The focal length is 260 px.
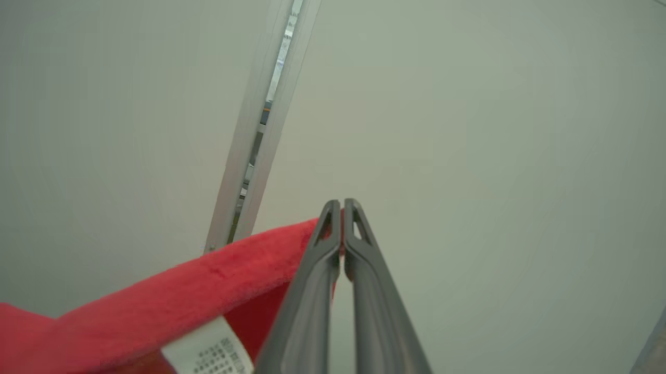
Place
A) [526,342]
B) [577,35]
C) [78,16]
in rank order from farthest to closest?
1. [526,342]
2. [577,35]
3. [78,16]

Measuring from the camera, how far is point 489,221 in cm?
54.2

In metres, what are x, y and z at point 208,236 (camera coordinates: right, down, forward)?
(-0.244, 0.097, 0.501)

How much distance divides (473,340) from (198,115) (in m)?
0.756

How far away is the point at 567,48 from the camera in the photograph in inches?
20.00

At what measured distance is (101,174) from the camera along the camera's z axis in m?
0.463

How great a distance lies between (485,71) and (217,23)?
0.515m

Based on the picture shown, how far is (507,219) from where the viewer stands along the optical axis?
21.45 inches

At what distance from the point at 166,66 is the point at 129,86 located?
7.6 centimetres

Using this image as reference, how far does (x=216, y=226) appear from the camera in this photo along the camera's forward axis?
49.9 cm

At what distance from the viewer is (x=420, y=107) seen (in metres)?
0.499

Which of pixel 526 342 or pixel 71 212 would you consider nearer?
pixel 71 212

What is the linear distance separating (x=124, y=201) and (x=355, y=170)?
0.442 m

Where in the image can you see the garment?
[156,295]

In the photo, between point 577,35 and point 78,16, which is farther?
point 577,35

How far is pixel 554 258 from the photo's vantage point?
0.567 m

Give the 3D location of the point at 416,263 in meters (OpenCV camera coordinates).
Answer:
(0.176, 0.161, 0.540)

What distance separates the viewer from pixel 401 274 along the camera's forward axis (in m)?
0.540
